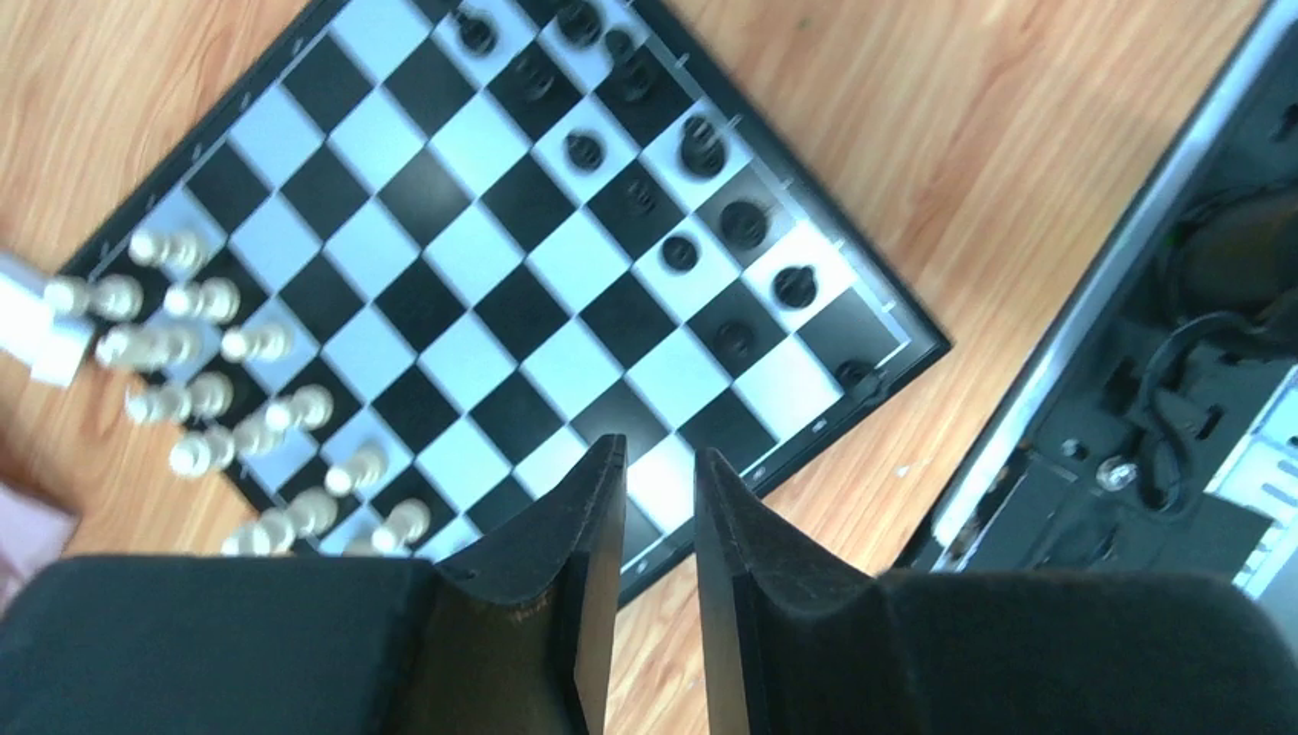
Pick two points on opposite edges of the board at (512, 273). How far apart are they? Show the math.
Physical size ≈ 27.8 cm
Opposite edges: (245, 495), (735, 90)
Size in the image = √((735 − 245)² + (495 − 90)²) = 636 px
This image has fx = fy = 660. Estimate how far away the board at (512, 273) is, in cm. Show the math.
Depth = focal length × physical size ÷ size in the image = 660 × 27.8 ÷ 636 = 28.8 cm
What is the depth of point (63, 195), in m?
0.309
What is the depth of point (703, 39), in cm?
27.3
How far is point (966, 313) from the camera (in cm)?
27.5
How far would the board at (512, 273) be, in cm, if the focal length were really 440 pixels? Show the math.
Depth = focal length × physical size ÷ size in the image = 440 × 27.8 ÷ 636 = 19.2 cm
